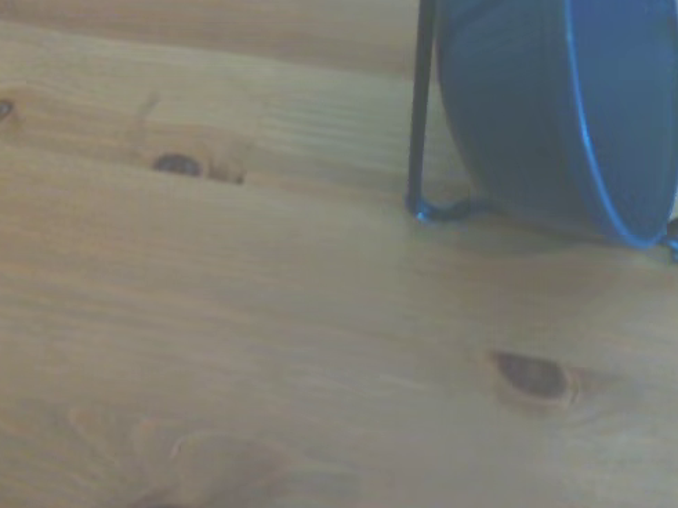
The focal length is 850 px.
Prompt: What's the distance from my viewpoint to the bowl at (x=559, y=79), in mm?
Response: 218 millimeters or so.

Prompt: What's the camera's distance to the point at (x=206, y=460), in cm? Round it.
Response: Roughly 29 centimeters from the viewpoint.

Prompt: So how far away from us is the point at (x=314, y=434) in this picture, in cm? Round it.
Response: The depth is 29 centimeters.

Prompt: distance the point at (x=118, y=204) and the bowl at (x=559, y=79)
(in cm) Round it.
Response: My estimate is 18 centimeters.

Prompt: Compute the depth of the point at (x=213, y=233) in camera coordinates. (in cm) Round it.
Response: Roughly 32 centimeters from the viewpoint.

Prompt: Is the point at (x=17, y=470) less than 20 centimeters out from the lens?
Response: no

